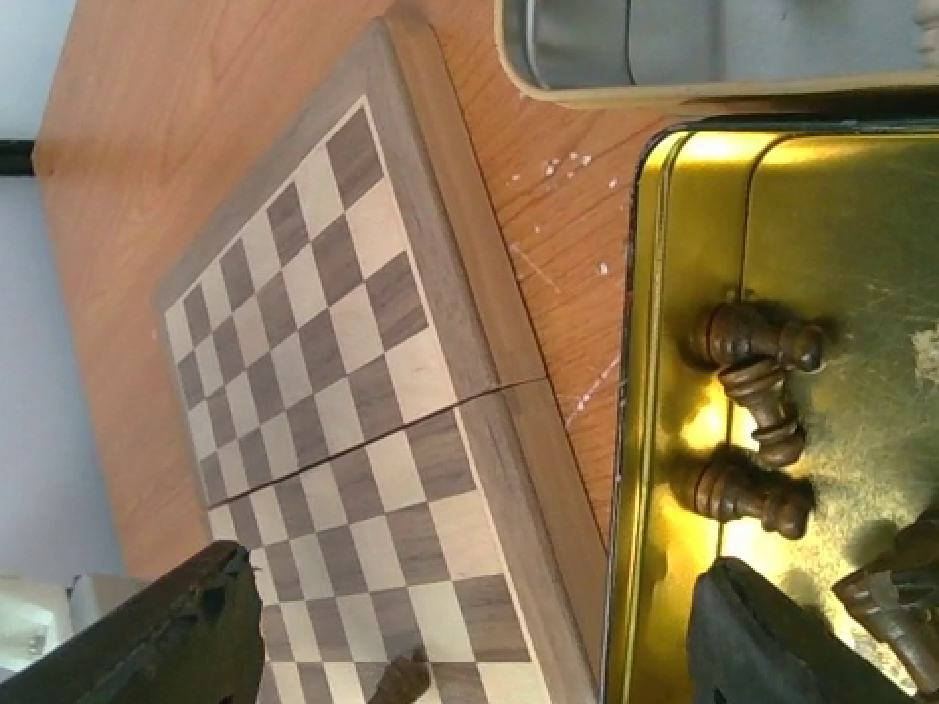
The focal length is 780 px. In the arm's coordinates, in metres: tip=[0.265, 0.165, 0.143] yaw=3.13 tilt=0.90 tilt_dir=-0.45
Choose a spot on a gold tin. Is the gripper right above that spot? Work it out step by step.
Gold tin: at (914, 234)
Where the gripper would land: (909, 400)
Gap right in the picture ≈ 0.000 m
Gap up in the picture ≈ 0.038 m
Picture right, in the arm's axes = (cos(yaw), sin(yaw)) = (cos(3.13), sin(3.13)) = (-1.000, 0.012)
Picture up, in the arm's axes = (-sin(yaw), cos(yaw)) = (-0.012, -1.000)
Move = gap right × picture right + gap up × picture up = 0.000 × (-1.000, 0.012) + 0.038 × (-0.012, -1.000) = (0.000, -0.038) m
Goal = tip + move = (0.265, 0.165) + (0.000, -0.038) = (0.265, 0.127) m
Length of the move = √(0.000² + (-0.038)²) = 0.038 m
Lined up (within 0.02 m)? 0.038 ≥ 0.02, so no
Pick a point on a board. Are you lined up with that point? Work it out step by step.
Board: at (378, 441)
Where the gripper would land: (909, 400)
Gap right in the picture ≈ -0.183 m
Gap up in the picture ≈ -0.046 m
Picture right, in the arm's axes = (cos(yaw), sin(yaw)) = (cos(3.13), sin(3.13)) = (-1.000, 0.012)
Picture up, in the arm's axes = (-sin(yaw), cos(yaw)) = (-0.012, -1.000)
Move = gap right × picture right + gap up × picture up = -0.183 × (-1.000, 0.012) + (-0.046) × (-0.012, -1.000) = (0.184, 0.044) m
Goal = tip + move = (0.265, 0.165) + (0.184, 0.044) = (0.449, 0.209) m
Length of the move = √(0.184² + 0.044²) = 0.189 m
Lined up (within 0.02 m)? 0.189 ≥ 0.02, so no
